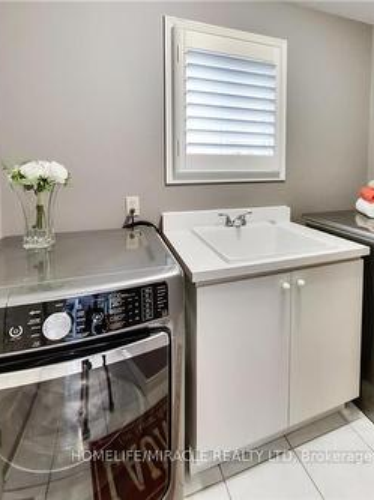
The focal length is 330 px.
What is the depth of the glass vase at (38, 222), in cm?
132.4
